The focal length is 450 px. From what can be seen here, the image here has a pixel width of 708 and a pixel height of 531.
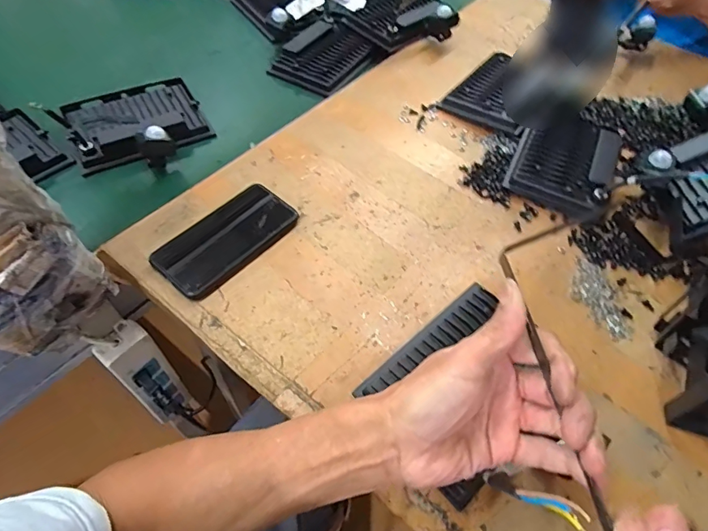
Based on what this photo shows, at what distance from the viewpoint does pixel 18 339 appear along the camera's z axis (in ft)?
1.353

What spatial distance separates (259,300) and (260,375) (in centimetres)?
8.4

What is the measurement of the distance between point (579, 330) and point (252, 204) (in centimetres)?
38.9

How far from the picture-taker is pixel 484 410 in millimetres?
283

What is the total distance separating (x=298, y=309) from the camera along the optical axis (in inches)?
18.16

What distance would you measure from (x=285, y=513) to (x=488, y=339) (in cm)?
17.8

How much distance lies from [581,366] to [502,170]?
276 millimetres

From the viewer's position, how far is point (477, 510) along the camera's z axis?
360 millimetres

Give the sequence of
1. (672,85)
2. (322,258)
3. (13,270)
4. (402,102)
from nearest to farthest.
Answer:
(13,270) < (322,258) < (402,102) < (672,85)

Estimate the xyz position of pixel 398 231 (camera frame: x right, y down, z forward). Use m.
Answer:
(0.054, -0.041, 0.536)

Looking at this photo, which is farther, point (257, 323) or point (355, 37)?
point (355, 37)

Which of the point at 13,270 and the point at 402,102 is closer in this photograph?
the point at 13,270

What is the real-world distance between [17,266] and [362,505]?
946 mm

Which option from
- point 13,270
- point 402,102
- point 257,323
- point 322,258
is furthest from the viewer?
point 402,102

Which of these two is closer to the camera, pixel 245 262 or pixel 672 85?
pixel 245 262

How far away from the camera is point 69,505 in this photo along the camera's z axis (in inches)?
11.44

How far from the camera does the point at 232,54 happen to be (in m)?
0.814

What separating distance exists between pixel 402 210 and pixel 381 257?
7.8 centimetres

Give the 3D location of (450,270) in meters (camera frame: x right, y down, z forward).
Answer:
(0.108, 0.005, 0.500)

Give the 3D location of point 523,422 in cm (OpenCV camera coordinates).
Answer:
(10.6, 9.8, 27.7)

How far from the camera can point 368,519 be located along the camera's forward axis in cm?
104.3

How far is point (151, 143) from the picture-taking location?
57.8cm

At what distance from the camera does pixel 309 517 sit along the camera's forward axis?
0.882 m
